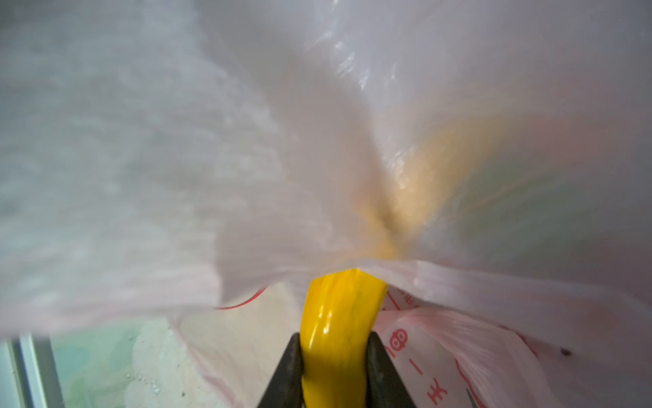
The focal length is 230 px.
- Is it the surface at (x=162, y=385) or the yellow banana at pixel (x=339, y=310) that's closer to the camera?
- The yellow banana at pixel (x=339, y=310)
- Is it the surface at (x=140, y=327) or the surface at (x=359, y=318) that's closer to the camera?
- The surface at (x=359, y=318)
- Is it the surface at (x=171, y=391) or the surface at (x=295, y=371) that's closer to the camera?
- The surface at (x=295, y=371)
